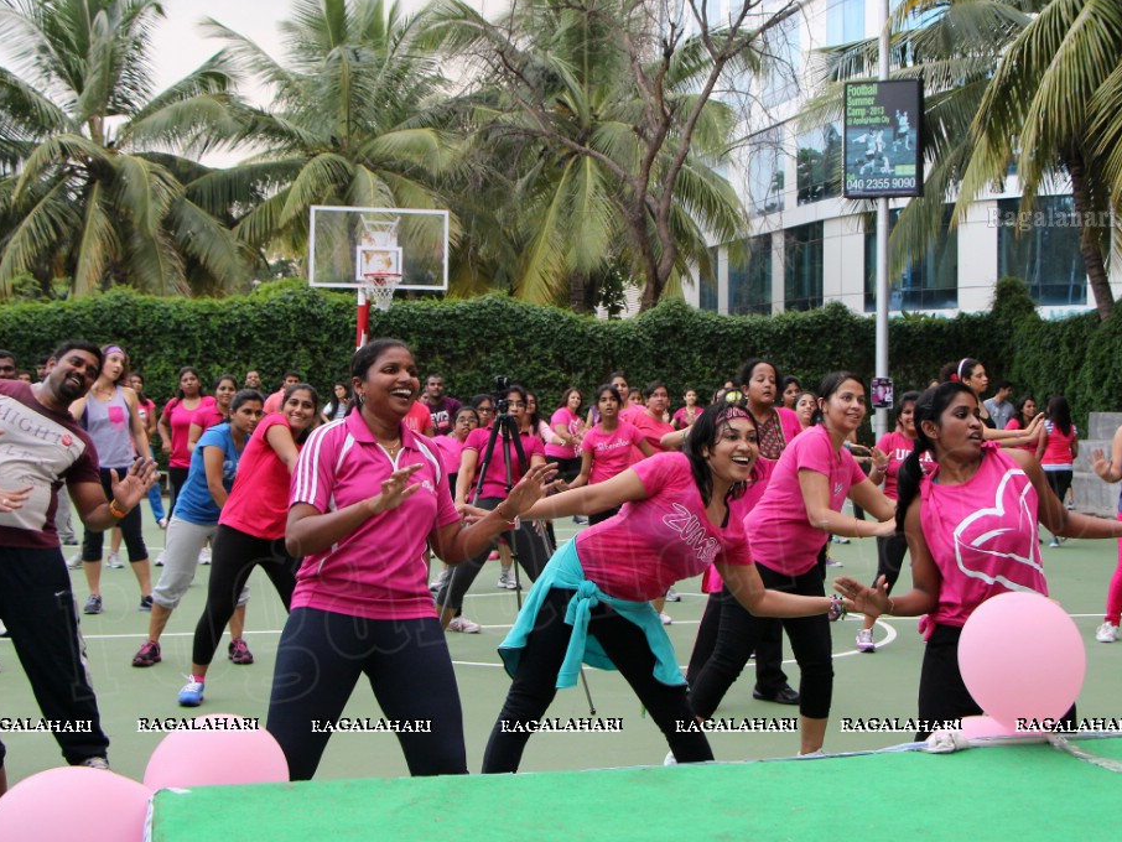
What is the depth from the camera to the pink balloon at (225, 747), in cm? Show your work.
Edge pixels: (143, 776), (288, 767)
Real span across the line of sight ≈ 34.3 cm
Span in the image = √((288 − 143)² + (776 − 767)²) = 145 px
Focal length ≈ 1280 px
Depth = focal length × real span ÷ span in the image = 1280 × 34.3 ÷ 145 = 302.8 cm
